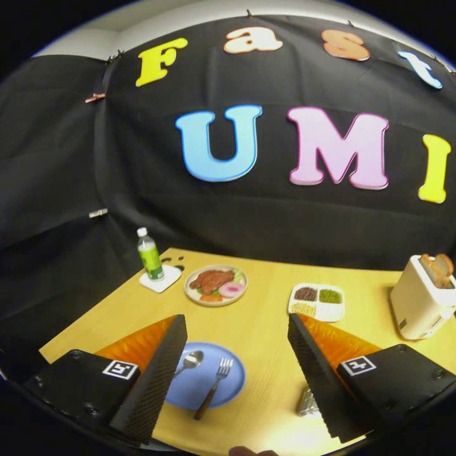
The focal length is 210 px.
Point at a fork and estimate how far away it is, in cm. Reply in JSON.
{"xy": [226, 361], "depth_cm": 36.4}
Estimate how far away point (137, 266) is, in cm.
105.8
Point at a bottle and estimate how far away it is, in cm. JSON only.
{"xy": [147, 251], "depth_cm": 63.8}
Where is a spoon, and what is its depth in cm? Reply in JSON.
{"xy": [192, 360], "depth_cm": 36.7}
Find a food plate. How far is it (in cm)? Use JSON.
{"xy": [226, 293], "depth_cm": 60.8}
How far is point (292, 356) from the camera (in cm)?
37.6
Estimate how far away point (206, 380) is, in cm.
31.8
